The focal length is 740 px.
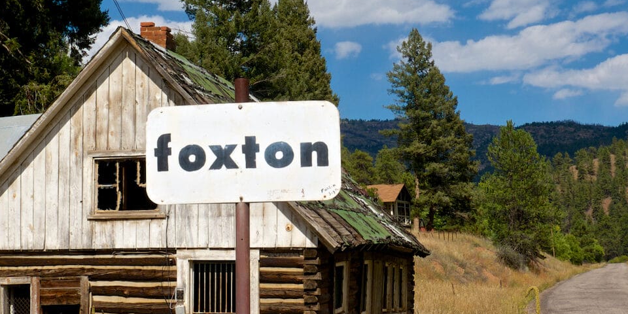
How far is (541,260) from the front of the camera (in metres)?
69.8

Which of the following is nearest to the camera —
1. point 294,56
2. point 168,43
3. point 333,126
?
point 333,126

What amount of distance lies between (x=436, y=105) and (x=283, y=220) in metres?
51.1

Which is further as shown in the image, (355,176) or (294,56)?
(355,176)

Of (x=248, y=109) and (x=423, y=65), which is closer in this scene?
(x=248, y=109)

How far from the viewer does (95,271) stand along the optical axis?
1226 cm

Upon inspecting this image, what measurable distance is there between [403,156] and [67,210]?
165 feet

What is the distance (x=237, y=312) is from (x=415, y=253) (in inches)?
538

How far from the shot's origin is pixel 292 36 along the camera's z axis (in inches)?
1913

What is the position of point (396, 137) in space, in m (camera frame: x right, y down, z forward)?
(6.97, -1.68, 63.75)

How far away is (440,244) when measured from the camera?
47615 mm

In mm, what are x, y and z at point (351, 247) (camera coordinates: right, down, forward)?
(574, 1398, 11363)

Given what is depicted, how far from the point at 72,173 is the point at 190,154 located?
9112mm

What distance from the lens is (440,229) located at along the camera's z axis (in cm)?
6438

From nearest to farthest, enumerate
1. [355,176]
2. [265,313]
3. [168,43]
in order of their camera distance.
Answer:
[265,313]
[168,43]
[355,176]

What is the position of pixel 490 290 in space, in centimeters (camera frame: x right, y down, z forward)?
(807, 616, 3421)

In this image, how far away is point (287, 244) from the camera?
11.5m

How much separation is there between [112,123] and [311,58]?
36.8 meters

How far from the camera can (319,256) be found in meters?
11.6

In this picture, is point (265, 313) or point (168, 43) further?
point (168, 43)

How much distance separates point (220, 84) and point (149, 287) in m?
5.95

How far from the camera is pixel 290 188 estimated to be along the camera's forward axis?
3.86m

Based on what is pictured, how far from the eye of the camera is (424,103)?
6140 cm
